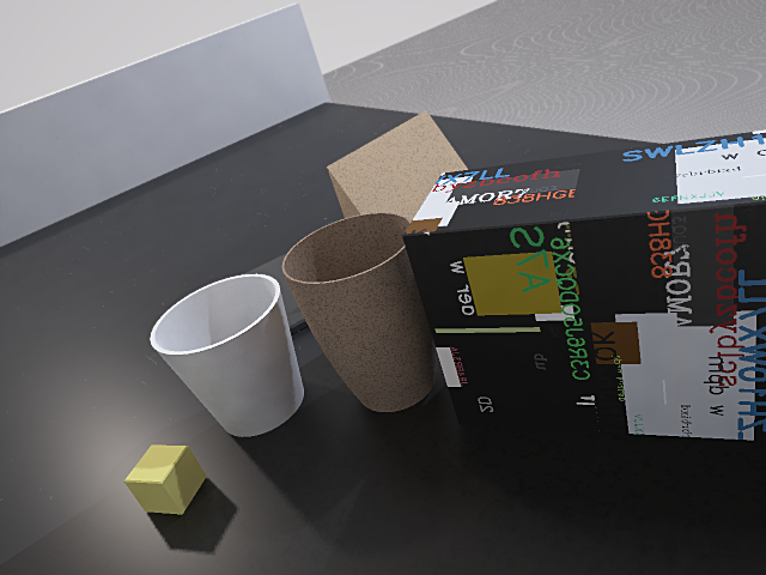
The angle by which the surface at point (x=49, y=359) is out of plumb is 90°.
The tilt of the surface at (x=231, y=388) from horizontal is 81°.
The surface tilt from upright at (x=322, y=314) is 3°.
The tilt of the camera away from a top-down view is 61°.
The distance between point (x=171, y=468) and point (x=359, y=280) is 16.5 cm.
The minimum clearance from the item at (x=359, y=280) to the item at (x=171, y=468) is 10.2 cm.
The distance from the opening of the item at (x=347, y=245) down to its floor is 10.6 cm.
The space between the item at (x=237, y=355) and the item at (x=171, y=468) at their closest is 3.1 cm.
